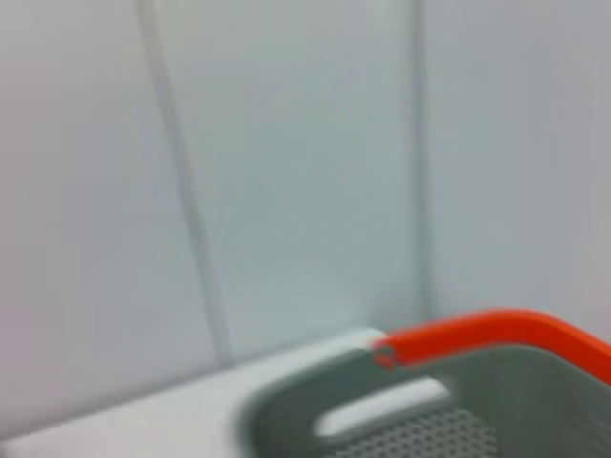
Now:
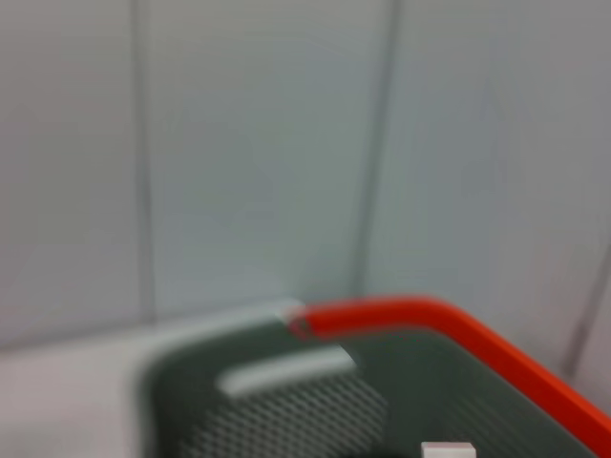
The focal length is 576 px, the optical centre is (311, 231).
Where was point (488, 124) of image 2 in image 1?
[542, 107]
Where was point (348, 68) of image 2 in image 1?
[382, 70]
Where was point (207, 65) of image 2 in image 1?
[237, 87]
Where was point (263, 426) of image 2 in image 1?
out of view
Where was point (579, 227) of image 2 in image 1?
out of view
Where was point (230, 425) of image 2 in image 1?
out of view
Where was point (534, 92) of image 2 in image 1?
[590, 66]
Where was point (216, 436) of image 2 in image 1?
out of view
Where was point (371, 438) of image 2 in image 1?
out of view
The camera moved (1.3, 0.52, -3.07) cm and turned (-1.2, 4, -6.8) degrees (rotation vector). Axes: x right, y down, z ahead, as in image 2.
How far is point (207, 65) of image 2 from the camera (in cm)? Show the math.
Match in image 1: (237, 87)
Lens distortion: small
Corrected for the turn = (237, 87) rotated by (1.2, -4, 6.8) degrees = (214, 62)
Disparity in x = 214 - 207 = 7 px, too small to triangulate
Depth by eye ≈ 65.0 cm
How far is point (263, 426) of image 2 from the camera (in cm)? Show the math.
Match in image 1: out of view, so can't triangulate
Depth by eye ≈ 46.7 cm
